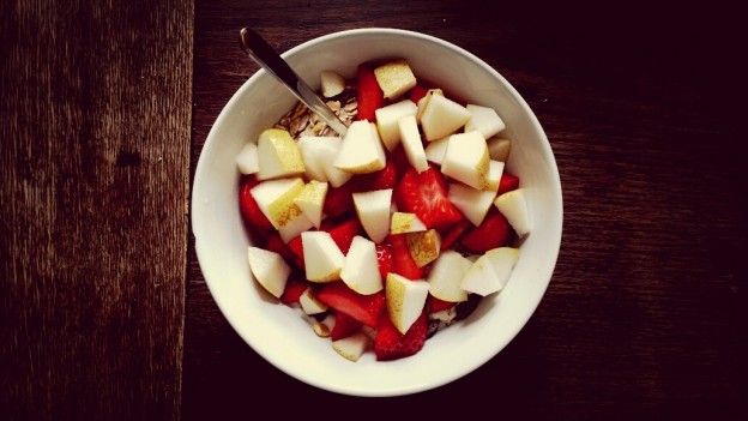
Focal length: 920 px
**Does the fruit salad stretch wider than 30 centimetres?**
no

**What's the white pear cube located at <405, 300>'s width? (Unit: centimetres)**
1.7 centimetres

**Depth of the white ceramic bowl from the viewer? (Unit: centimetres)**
43.8 centimetres

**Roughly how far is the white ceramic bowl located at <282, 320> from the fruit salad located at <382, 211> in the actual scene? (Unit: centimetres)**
7.4 centimetres

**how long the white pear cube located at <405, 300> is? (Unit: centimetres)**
2.5 centimetres

